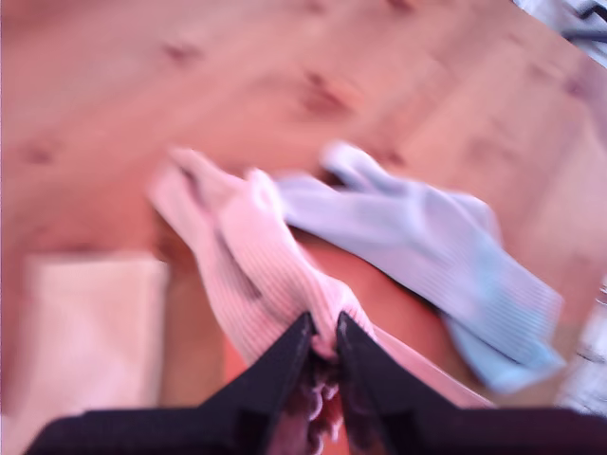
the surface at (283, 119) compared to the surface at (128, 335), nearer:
The surface at (128, 335)
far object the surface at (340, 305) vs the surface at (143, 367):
The surface at (143, 367)
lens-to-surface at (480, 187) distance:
39.4 cm
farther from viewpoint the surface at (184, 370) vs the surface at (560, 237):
The surface at (560, 237)
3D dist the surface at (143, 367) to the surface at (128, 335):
2.2 cm
